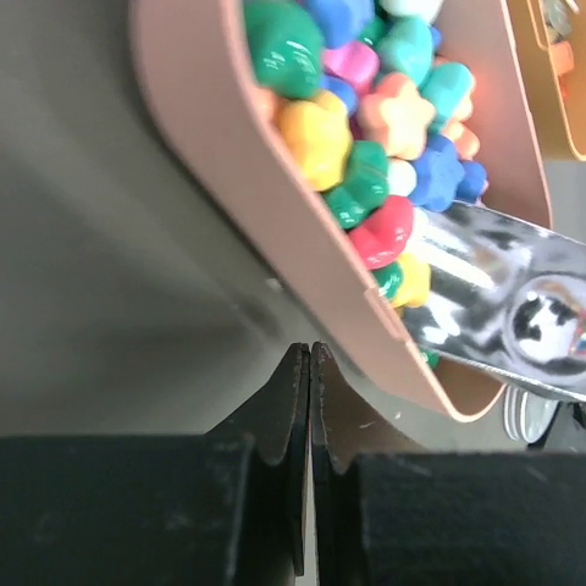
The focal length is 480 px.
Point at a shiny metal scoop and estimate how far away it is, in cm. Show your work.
Location: (529, 305)
Opposite edges: (518, 385), (572, 240)
Span in pixels = sqrt((572 - 518)^2 + (385 - 240)^2) = 155 px
Physical span: about 5.6 cm
Depth = focal length * physical span / span in pixels = 480 * 5.6 / 155 = 17.3 cm
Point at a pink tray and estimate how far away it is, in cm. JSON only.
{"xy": [193, 66], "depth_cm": 9.2}
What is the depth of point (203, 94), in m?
0.10
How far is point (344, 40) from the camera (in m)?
0.13
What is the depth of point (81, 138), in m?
0.11
